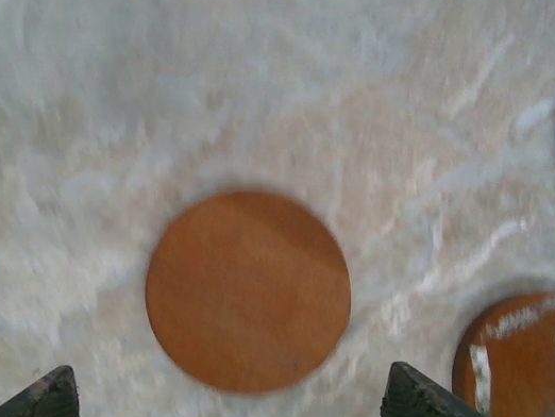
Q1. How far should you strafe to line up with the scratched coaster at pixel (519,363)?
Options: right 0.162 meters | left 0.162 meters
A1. right 0.162 meters

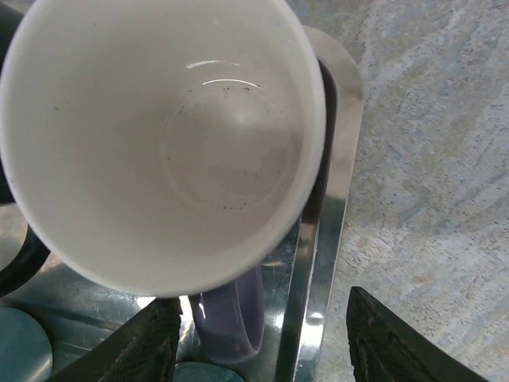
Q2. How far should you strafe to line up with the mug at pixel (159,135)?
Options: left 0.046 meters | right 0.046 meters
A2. left 0.046 meters

